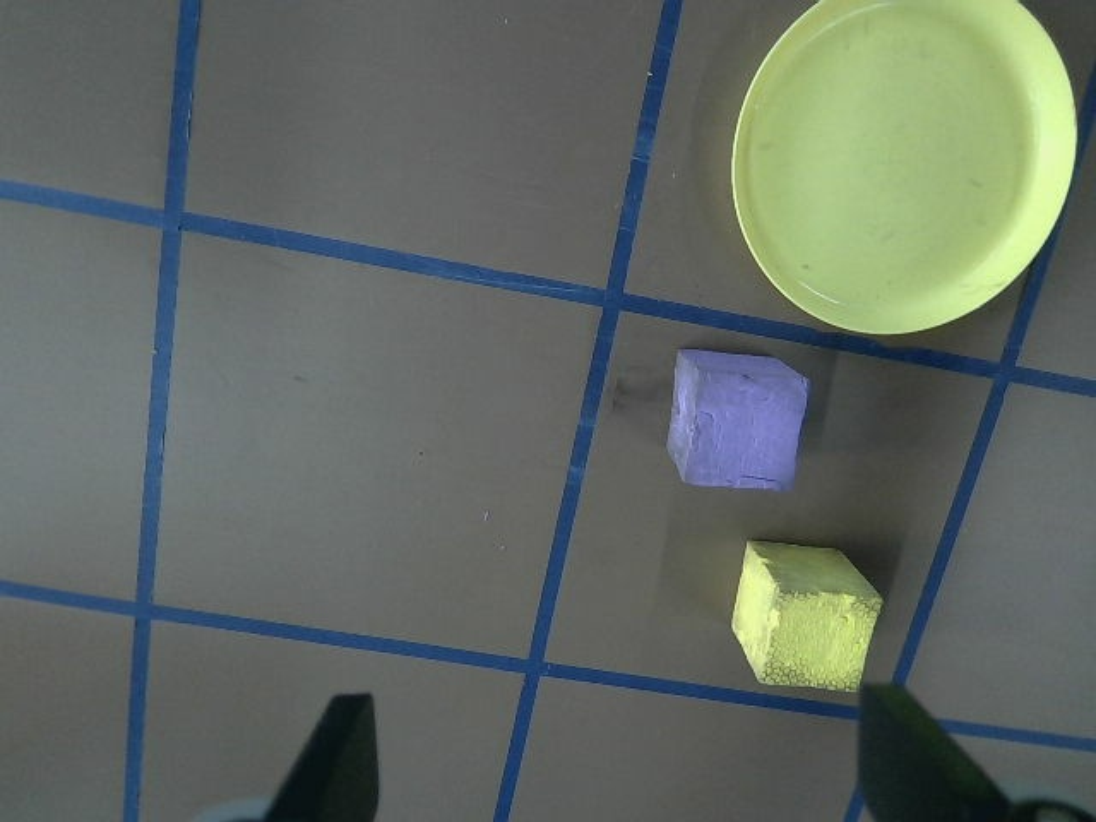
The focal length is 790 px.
the block at pixel (805, 607) est. width = 8 cm.
viewer distance to the block at pixel (805, 607) = 43 cm.
